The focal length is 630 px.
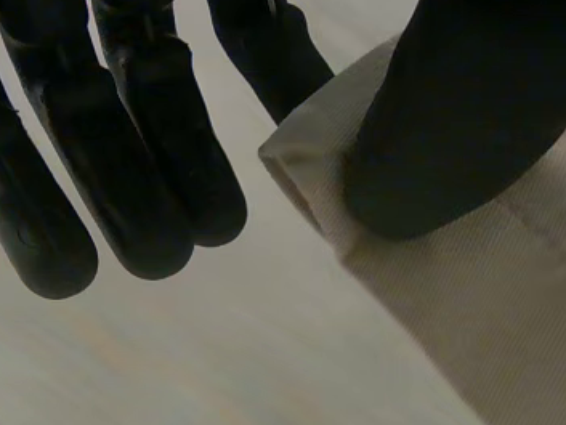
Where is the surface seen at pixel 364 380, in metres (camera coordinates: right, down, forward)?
(0.075, 0.155, 0.574)

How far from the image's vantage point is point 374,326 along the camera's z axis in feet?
1.928

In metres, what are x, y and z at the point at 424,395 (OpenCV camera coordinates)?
(0.127, 0.165, 0.567)

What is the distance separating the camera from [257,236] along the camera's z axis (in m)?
0.620

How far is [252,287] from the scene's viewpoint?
1.990 feet

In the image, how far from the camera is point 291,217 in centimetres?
62.3

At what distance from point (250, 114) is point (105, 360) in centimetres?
28.7

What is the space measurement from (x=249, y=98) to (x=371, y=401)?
0.323m

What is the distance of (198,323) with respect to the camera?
601 millimetres

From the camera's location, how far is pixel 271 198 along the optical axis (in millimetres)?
629

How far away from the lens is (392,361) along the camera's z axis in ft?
1.893

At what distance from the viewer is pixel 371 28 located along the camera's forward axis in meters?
0.668

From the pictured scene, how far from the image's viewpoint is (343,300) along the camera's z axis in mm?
596

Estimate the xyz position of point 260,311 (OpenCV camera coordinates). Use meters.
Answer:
(-0.022, 0.096, 0.599)
